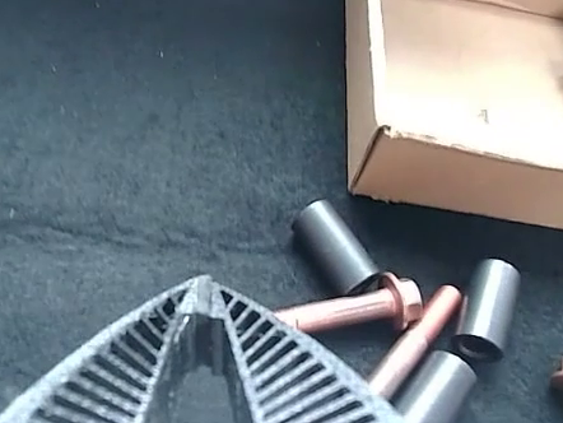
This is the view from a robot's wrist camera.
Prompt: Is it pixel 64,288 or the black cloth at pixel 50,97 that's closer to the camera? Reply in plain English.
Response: Comparing pixel 64,288 and the black cloth at pixel 50,97, the smaller distance from the camera belongs to pixel 64,288.

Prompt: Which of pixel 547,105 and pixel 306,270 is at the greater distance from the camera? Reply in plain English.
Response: Checking pixel 547,105 against pixel 306,270, the farther from the camera turns out to be pixel 547,105.

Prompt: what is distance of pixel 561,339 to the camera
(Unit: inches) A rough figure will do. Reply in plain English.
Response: Pixel 561,339 lies at roughly 9 inches from the camera.

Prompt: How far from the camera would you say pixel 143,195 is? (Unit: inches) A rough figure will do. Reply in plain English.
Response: Seen from the camera, pixel 143,195 lies at a depth of 9 inches.

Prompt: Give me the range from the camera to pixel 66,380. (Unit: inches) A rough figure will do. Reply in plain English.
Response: From the viewpoint of this photo, pixel 66,380 is 4 inches away.

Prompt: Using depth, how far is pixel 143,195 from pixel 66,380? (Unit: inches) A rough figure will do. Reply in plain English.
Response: Pixel 143,195 and pixel 66,380 sit about 5 inches from each other.

